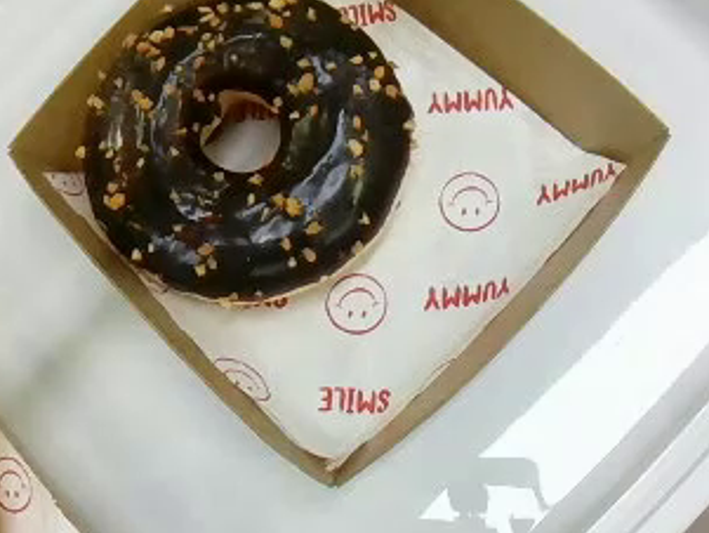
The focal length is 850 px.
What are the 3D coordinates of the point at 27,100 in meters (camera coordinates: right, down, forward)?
(-0.110, -0.058, 0.272)

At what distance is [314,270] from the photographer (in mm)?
228

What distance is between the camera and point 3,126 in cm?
27.1

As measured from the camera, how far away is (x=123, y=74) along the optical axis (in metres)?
0.23

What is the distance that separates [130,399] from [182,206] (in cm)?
6.3

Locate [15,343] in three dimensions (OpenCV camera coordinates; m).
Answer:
(-0.106, 0.023, 0.253)

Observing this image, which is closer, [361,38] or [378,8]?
[361,38]

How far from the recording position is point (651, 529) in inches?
8.08

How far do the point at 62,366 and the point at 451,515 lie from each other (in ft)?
0.41

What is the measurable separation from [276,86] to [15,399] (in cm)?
12.5

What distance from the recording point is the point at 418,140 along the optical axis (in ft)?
0.83

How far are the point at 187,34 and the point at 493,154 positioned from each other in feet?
0.31

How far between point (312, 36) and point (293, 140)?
1.21 inches

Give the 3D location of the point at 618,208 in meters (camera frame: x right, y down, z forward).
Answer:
(0.076, -0.017, 0.237)

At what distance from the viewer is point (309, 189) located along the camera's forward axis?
22.4 cm

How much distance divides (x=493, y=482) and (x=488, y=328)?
0.04 metres

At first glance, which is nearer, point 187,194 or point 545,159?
point 187,194

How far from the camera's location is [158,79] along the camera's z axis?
23.2 centimetres

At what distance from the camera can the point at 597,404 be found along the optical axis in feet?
0.76

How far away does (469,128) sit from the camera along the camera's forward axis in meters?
0.25
